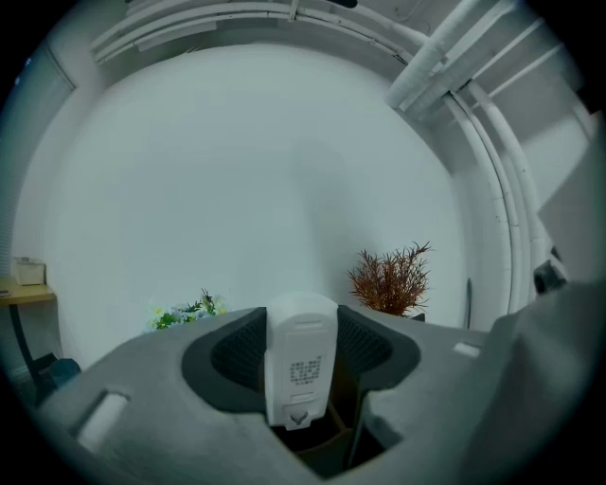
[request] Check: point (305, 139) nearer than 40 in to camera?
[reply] Yep
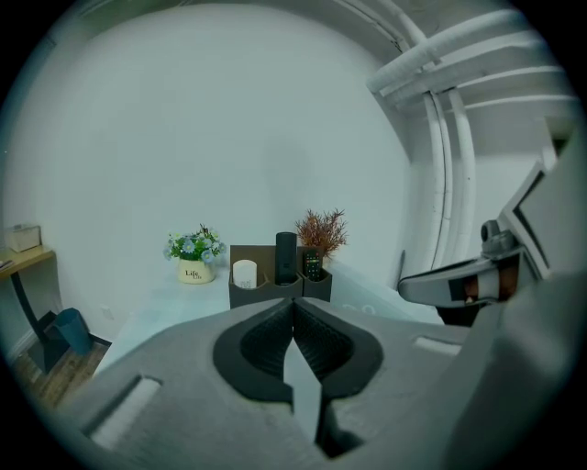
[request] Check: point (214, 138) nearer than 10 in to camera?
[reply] Nope
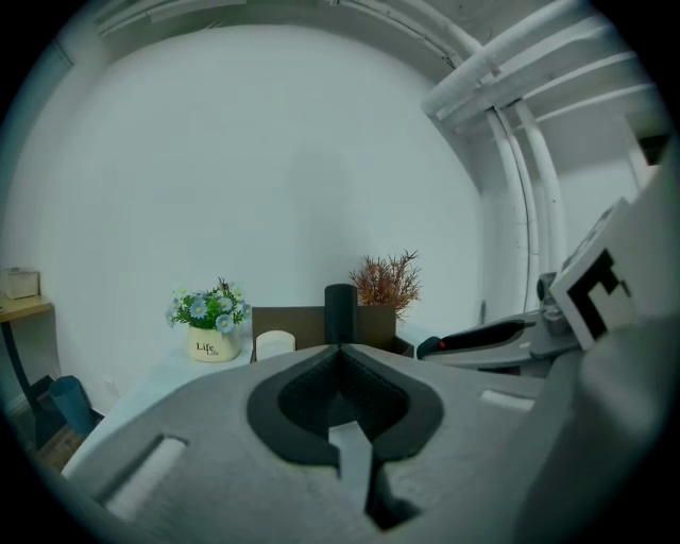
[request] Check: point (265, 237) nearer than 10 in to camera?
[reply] Nope
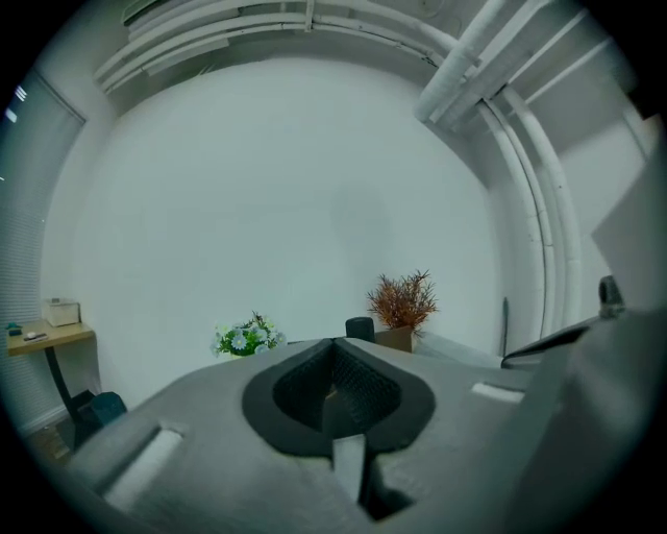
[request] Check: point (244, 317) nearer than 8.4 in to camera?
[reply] Nope
